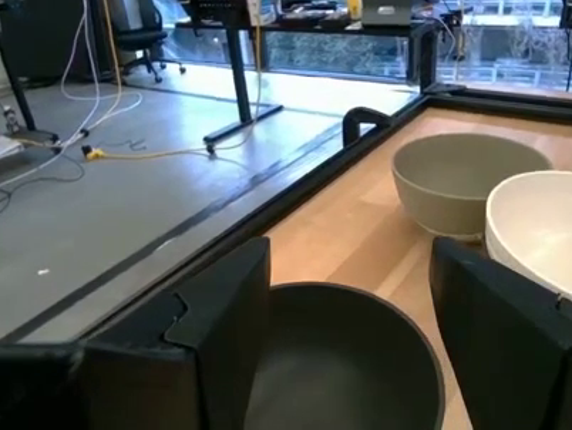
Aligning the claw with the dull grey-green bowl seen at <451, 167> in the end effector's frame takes 14.5 cm right and 10.9 cm down.
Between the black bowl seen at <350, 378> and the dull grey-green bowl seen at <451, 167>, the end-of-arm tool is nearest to the black bowl.
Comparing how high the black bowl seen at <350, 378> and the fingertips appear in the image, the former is lower.
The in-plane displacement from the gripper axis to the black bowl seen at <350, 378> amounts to 1.4 cm right and 16.4 cm down.
